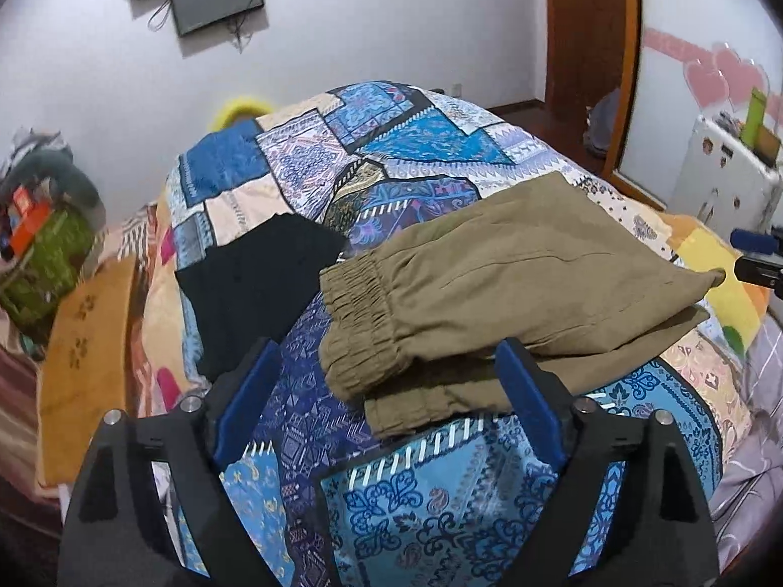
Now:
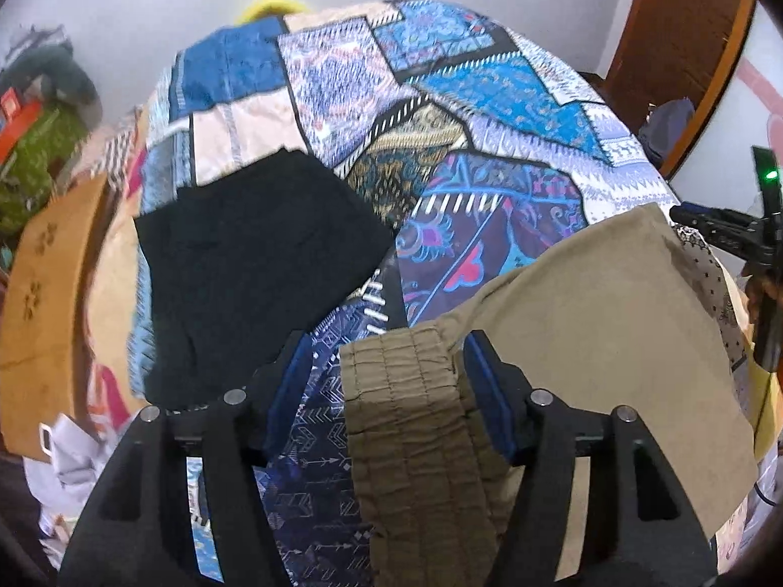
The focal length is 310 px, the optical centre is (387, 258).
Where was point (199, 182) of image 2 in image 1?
[220, 243]
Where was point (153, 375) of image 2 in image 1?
[202, 361]
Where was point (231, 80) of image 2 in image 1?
[228, 173]
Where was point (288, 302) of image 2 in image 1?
[294, 297]
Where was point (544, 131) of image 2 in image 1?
[445, 156]
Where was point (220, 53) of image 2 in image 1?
[215, 154]
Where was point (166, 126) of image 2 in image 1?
[185, 210]
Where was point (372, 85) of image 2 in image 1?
[331, 160]
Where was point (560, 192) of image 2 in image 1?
[457, 189]
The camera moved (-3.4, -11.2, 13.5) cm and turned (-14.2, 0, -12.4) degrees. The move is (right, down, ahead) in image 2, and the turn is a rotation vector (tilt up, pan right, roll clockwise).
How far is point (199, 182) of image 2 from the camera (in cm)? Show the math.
Match in image 1: (220, 243)
Lens distortion: too large to triangulate
Depth by eye ≈ 33.8 cm
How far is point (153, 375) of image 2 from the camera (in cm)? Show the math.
Match in image 1: (202, 361)
Lens distortion: too large to triangulate
Depth by eye ≈ 20.4 cm
